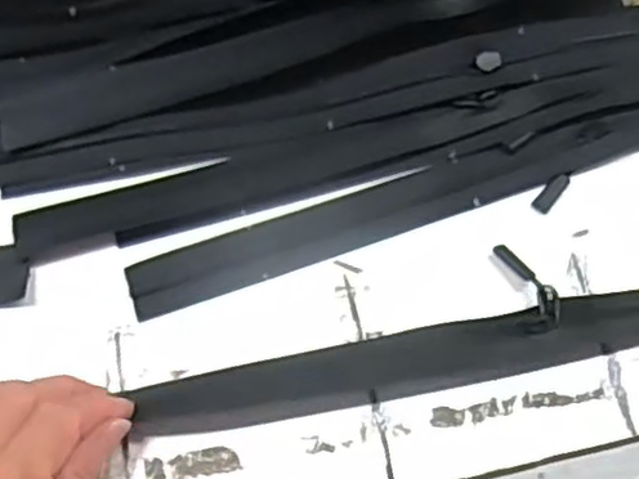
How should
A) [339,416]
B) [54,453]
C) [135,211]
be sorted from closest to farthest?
[54,453] < [339,416] < [135,211]

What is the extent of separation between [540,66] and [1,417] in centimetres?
31.5

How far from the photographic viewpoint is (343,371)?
0.391 m

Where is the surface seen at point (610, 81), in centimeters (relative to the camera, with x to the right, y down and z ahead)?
(15.5, -8.4, 44.3)

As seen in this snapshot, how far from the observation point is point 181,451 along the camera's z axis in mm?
378

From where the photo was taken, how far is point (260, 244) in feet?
1.383

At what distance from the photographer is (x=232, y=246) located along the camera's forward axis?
1.383 ft

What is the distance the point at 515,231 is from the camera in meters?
0.423

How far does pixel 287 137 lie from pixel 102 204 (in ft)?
0.333

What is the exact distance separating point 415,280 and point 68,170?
185 millimetres

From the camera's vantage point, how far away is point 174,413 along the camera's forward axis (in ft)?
1.266

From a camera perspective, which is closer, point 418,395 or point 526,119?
point 418,395

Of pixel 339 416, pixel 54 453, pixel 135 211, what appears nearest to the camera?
pixel 54 453

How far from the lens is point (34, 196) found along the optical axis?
42.3 centimetres

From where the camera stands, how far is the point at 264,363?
396mm

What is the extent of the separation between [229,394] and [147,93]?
168 mm

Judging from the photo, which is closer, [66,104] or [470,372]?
[470,372]

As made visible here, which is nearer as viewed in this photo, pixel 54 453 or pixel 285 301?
pixel 54 453

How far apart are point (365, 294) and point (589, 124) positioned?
5.94 inches

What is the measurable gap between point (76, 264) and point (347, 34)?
187 mm

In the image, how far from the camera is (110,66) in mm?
448

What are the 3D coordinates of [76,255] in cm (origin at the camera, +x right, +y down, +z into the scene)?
(-12.0, 0.8, 41.5)

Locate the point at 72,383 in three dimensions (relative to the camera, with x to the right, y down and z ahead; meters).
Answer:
(-0.106, 0.062, 0.361)
